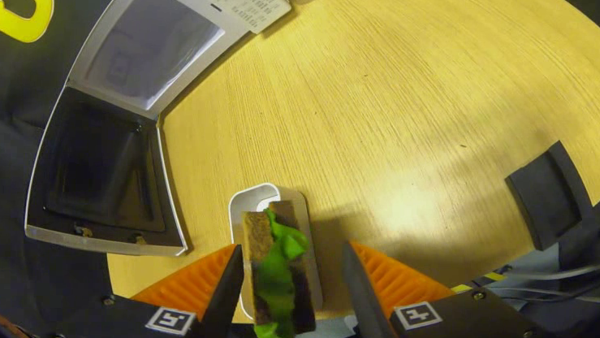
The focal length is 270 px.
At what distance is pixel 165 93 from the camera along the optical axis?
0.455m

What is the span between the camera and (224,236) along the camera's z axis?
0.332 m

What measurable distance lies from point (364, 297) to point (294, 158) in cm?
21.6

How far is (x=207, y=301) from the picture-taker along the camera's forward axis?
0.284 feet

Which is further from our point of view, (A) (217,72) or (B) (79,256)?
(B) (79,256)

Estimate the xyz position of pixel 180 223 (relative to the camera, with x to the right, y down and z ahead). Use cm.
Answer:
(-18.3, 10.0, 37.8)

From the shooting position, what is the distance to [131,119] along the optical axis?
1.417ft

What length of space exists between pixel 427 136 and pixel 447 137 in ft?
0.063

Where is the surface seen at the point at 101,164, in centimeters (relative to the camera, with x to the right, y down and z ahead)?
(-29.4, 0.1, 31.7)

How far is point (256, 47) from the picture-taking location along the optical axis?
0.380 metres

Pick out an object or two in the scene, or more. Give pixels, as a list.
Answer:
- sandwich (275, 275)
- small white tray (261, 198)

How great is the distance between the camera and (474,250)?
17.6 cm

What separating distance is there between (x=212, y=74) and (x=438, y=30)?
1.237 ft

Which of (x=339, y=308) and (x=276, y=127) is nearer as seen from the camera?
(x=339, y=308)

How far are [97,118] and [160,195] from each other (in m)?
0.198

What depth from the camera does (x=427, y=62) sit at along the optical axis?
0.225 meters

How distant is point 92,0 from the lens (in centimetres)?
40.4
